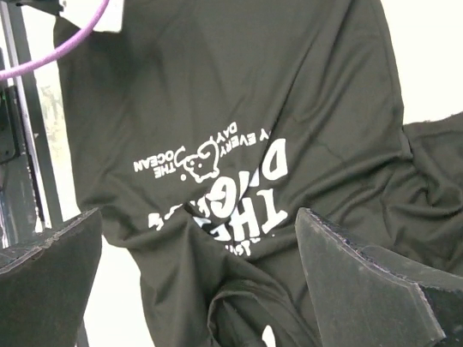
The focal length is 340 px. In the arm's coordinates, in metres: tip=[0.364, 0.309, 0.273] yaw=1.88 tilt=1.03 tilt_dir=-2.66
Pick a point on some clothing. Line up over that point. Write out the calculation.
Clothing: pixel (233, 74)
Going straight down, the gripper lands at: (269, 219)
Error right in the picture ~ -0.041 m
Error up in the picture ~ 0.181 m
Picture right, in the arm's axes = (cos(yaw), sin(yaw)) = (cos(1.88), sin(1.88)) = (-0.304, 0.953)
Picture up, in the arm's axes = (-sin(yaw), cos(yaw)) = (-0.953, -0.304)
Move = error right * picture right + error up * picture up = -0.041 * (-0.304, 0.953) + 0.181 * (-0.953, -0.304) = (-0.160, -0.094) m
Target = tip + move = (0.364, 0.309) + (-0.160, -0.094) = (0.204, 0.215) m
Length of the move = sqrt((-0.160)**2 + (-0.094)**2) = 0.186 m
Lined up before the move (within 0.02 m)? 0.186 >= 0.02, so no
